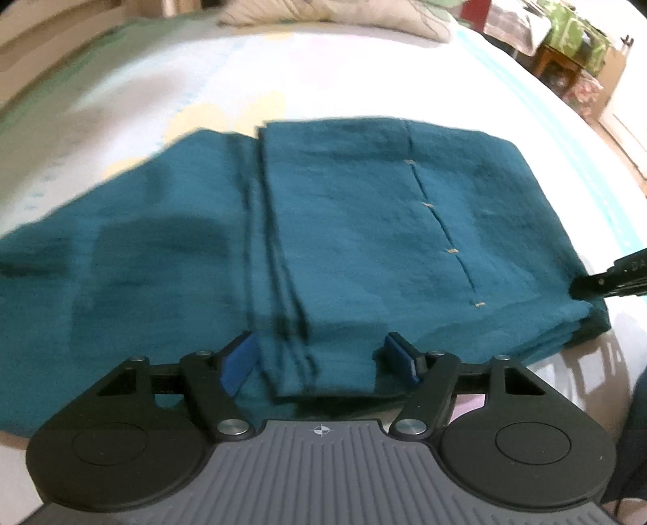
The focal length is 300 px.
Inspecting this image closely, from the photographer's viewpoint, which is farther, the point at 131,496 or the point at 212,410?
the point at 212,410

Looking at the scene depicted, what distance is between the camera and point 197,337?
15.1 centimetres

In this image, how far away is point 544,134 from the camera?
0.337 m

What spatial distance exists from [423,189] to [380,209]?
39mm

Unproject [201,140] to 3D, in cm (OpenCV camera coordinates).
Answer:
(-9.8, -10.9, 21.6)

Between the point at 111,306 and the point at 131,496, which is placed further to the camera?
the point at 111,306

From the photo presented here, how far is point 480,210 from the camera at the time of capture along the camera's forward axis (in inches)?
7.92

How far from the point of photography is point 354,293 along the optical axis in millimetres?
166

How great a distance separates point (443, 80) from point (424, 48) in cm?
17.9

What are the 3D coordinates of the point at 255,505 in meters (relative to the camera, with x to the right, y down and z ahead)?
(-0.012, 0.040, 0.040)

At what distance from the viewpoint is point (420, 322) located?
0.525 ft

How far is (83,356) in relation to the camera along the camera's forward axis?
0.136 meters

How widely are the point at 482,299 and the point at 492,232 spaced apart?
2.28 inches

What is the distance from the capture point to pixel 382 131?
0.207m

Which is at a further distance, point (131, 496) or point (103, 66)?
point (103, 66)

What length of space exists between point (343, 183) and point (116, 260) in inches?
6.36

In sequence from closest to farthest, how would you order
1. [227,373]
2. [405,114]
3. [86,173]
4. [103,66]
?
[227,373] < [86,173] < [405,114] < [103,66]

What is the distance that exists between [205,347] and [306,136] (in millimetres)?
159

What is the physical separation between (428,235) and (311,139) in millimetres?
107

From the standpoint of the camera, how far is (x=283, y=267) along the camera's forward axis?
0.172m

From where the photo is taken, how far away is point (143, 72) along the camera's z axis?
0.365m

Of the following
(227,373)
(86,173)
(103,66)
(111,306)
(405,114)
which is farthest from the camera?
(103,66)

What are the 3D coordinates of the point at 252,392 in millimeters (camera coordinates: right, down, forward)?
(-35, 58, 141)
